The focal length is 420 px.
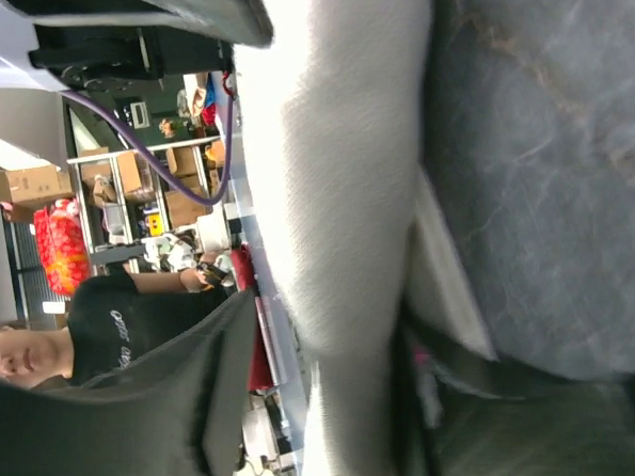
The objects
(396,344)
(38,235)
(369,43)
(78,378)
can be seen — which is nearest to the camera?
(369,43)

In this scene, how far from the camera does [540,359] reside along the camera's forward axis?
7.8 centimetres

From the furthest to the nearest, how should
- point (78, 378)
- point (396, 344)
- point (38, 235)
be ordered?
point (38, 235) → point (78, 378) → point (396, 344)

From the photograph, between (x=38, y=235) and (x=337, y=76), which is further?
(x=38, y=235)

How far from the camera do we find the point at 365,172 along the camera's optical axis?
83mm

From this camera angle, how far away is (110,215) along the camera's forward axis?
3.32 meters

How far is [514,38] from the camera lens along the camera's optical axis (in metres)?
0.07

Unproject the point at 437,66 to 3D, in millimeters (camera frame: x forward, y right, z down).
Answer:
(92, 26, -38)

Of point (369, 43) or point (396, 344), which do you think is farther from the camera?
point (396, 344)

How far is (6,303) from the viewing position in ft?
11.42

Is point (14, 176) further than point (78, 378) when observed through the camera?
Yes

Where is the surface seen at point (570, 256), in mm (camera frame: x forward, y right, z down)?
(66, 41, 3)

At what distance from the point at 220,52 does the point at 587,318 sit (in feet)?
1.20

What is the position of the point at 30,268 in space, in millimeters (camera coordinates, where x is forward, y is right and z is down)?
(3540, -2450, 260)

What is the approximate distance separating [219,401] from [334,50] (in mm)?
79

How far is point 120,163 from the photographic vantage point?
131.80 inches

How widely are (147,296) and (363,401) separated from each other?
3.105ft

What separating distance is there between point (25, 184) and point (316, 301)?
13.249ft

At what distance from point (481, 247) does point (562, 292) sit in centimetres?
2.2

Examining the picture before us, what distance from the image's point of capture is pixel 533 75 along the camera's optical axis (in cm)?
6.6

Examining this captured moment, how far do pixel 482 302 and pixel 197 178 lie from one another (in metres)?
3.49

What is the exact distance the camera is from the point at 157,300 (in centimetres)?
95.5

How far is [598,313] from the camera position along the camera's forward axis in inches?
2.49
